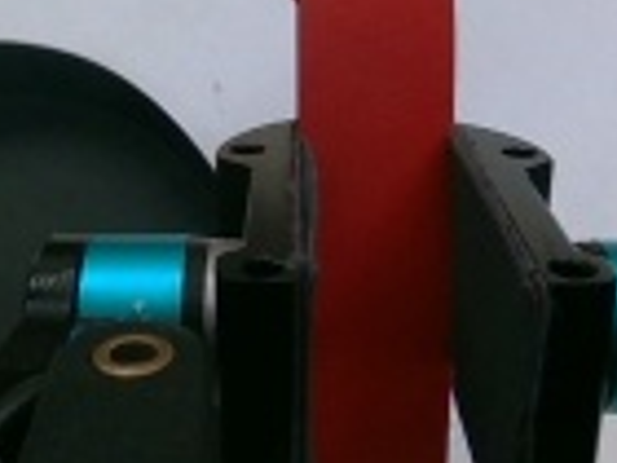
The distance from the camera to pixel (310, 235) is 3.3 in.
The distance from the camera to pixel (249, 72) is 10.8 in.
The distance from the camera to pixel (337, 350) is 3.6 in.
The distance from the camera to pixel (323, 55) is 3.4 in.
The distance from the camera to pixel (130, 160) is 10.4 in.
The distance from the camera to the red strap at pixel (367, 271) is 3.5 in.
